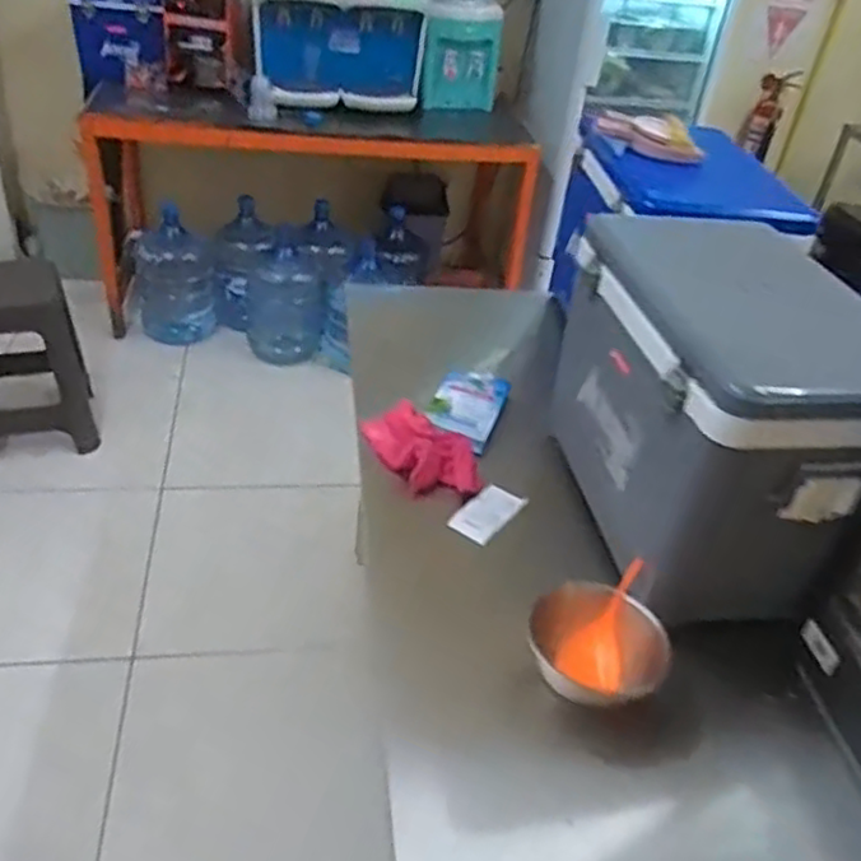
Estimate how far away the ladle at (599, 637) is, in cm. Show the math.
Edges: (635, 558), (609, 694)
Real size ~ 16.8 cm
Apparent size = sqrt((635 - 609)**2 + (694 - 558)**2) = 138 px
Focal length ~ 800 px
Depth = focal length * real size / apparent size = 800 * 16.8 / 138 = 97.4 cm
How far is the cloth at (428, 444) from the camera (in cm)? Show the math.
Edges: (384, 412), (473, 496)
Real size ~ 19.7 cm
Apparent size = sqrt((473 - 384)**2 + (496 - 412)**2) = 122 px
Depth = focal length * real size / apparent size = 800 * 19.7 / 122 = 129.2 cm
